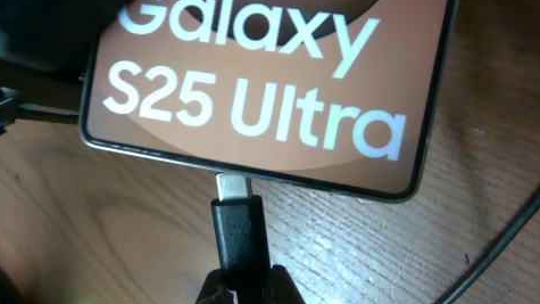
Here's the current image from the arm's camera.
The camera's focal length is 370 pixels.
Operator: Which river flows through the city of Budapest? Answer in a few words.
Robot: The Danube
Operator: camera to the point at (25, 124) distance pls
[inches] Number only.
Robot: 12.9
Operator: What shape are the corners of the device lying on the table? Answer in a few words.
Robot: Slightly rounded
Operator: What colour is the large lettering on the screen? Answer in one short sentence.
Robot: The large lettering is white.
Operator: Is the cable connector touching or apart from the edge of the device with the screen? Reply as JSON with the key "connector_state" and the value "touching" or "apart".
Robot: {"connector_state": "touching"}
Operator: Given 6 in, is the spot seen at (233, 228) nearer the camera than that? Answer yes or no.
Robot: Yes.
